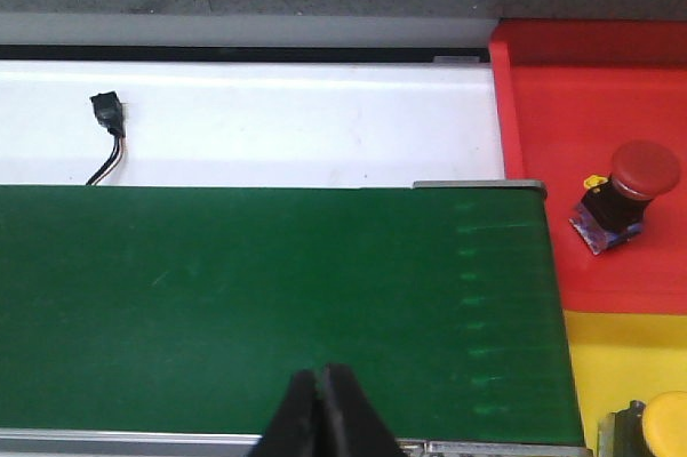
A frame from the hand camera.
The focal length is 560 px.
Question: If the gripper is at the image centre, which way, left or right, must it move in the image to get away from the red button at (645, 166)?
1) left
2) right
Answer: 1

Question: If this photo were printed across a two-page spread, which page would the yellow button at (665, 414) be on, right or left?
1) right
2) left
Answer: 1

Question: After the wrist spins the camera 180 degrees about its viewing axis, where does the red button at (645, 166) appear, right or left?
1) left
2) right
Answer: 1

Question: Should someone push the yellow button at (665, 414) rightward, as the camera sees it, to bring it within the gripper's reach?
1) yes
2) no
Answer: 2

